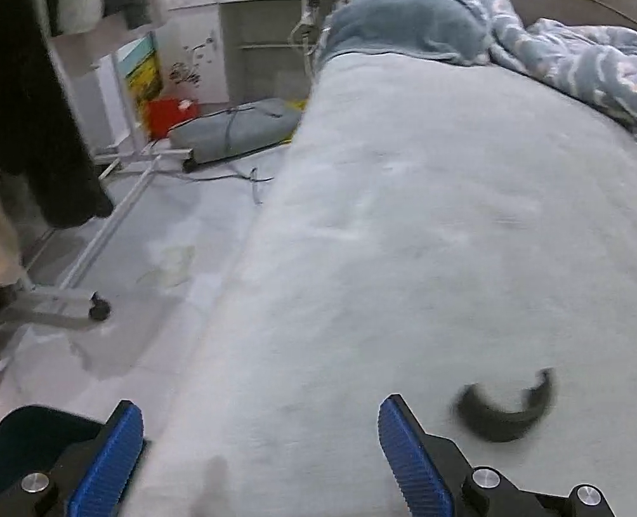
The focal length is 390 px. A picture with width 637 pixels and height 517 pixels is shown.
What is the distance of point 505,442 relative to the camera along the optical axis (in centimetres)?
14.5

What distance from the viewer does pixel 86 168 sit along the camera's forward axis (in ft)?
1.62

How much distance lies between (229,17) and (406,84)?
46.33 inches

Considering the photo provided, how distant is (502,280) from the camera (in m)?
0.23

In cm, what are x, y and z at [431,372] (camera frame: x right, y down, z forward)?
(5.5, 5.3, 17.6)

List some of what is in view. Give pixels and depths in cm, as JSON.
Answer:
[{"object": "pale grey-green fleece sheet", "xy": [420, 224], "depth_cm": 27.2}]

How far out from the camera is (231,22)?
1383 millimetres

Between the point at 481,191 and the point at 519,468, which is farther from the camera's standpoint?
the point at 481,191

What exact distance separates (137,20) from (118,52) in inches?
15.76

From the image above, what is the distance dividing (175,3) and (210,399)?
1564 millimetres

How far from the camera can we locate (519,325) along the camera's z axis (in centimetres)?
19.9

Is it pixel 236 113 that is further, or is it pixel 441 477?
pixel 236 113

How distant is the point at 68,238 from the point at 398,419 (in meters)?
1.09

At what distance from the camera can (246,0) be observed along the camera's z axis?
1246 mm

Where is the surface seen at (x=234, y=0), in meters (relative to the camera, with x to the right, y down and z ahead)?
(-0.272, -0.987, 1.221)

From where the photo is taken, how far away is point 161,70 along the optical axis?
55.26 inches

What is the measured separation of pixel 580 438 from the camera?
0.473 ft
